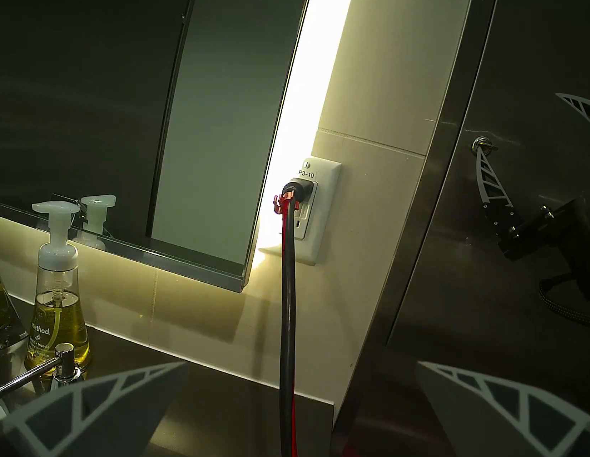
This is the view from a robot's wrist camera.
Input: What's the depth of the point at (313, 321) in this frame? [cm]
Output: 42.6 cm.
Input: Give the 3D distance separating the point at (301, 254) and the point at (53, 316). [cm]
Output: Best guess: 29.8 cm.
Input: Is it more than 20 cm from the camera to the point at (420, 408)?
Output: Yep
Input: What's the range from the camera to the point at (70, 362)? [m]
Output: 0.323 m, roughly.
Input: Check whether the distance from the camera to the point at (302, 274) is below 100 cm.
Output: Yep
